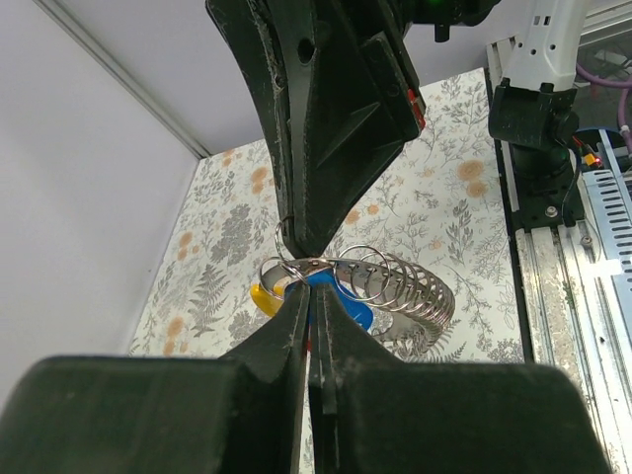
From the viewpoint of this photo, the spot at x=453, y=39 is 71.7 cm away.
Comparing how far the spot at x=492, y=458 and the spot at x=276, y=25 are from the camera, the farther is the spot at x=276, y=25.
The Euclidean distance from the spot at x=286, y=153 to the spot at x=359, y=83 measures 5.1 cm.
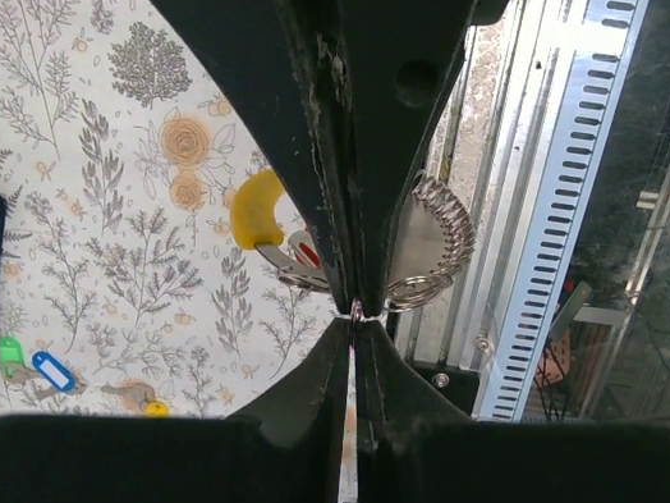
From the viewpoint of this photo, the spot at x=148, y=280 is 45.1 cm away.
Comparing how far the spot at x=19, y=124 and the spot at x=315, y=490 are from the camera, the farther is the spot at x=19, y=124.
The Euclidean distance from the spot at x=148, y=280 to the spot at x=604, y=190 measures 38.9 cm.
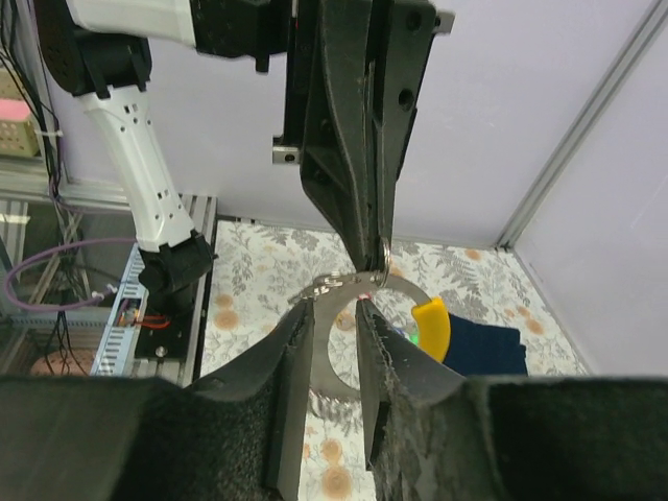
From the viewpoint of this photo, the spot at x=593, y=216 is 82.5 cm away.
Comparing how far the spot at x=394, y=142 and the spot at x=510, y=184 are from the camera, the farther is the spot at x=510, y=184.
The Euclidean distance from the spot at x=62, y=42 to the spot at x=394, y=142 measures 39.4 cm.
